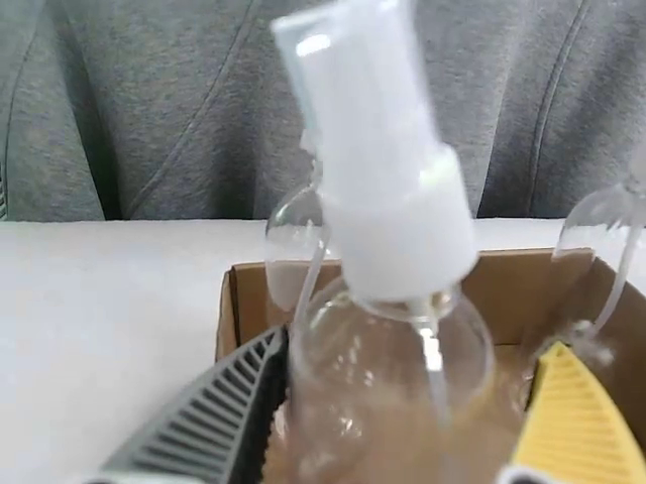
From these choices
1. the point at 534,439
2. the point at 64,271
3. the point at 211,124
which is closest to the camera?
the point at 534,439

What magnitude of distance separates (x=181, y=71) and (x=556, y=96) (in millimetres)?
282

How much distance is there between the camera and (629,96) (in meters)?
0.343

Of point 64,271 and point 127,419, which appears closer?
point 127,419

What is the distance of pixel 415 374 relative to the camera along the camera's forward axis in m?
0.103

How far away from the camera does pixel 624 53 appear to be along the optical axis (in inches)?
13.06

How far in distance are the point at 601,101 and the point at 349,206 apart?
35.0cm

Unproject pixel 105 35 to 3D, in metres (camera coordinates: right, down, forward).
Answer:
(-0.157, -0.149, 0.329)

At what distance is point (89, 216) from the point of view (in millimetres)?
376

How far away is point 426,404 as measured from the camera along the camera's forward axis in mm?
102

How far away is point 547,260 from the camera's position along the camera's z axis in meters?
0.179

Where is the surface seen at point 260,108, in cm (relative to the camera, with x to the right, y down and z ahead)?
(-4.7, -10.0, 34.0)

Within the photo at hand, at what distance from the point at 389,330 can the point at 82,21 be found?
0.342 m

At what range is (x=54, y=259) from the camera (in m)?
0.285

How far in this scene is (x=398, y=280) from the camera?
9.1 cm

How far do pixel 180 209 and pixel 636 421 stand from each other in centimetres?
33.3

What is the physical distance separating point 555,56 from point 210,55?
247 millimetres

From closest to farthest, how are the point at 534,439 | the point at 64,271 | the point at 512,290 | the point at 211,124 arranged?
the point at 534,439 → the point at 512,290 → the point at 64,271 → the point at 211,124

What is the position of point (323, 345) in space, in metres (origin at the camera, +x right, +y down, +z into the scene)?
(0.000, 0.024, 0.108)

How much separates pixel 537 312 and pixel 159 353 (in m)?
0.175

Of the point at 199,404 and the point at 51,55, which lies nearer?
the point at 199,404

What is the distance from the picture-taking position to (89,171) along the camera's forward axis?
0.368 metres

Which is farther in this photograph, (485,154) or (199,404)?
(485,154)
